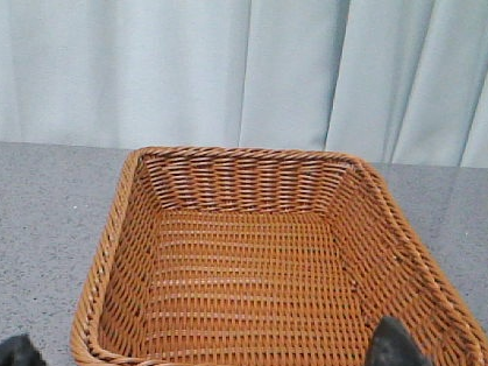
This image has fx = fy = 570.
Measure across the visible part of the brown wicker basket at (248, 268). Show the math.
Physical span ≈ 24.3 cm
Opposite edges: (85, 285), (450, 285)
Span in the image = 450 - 85 = 365 px
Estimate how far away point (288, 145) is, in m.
0.763
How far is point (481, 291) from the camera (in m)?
0.508
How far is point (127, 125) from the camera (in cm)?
75.0
